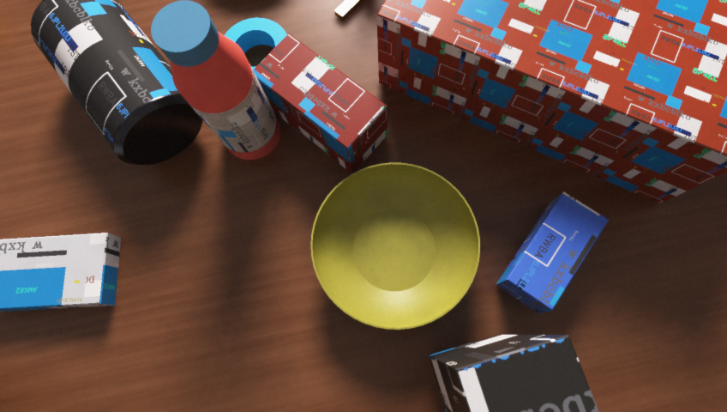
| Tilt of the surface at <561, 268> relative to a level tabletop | 0° |
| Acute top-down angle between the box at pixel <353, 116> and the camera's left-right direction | 40° |
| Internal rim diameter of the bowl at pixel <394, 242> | 10.5 centimeters |
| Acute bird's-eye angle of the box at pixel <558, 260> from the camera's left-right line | 54° |
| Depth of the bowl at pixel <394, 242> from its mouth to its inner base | 2.8 centimeters |
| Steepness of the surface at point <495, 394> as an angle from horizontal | 0° |
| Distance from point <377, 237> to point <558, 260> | 11.8 centimeters |
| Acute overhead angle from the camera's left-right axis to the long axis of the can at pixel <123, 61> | 50° |
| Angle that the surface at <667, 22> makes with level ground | 0° |
